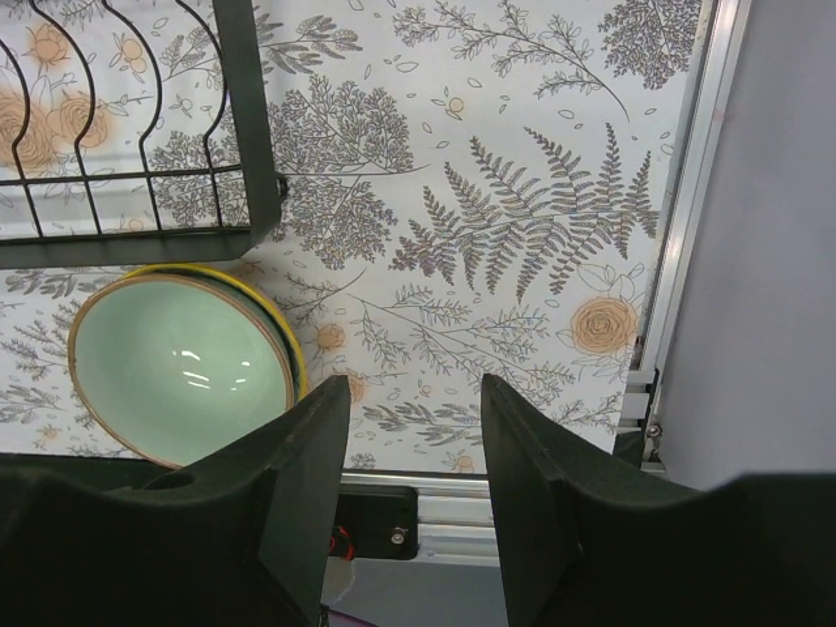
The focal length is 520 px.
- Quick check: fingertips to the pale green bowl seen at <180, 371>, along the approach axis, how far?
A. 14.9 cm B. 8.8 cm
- B.
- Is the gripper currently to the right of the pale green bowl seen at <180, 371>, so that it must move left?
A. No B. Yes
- B.
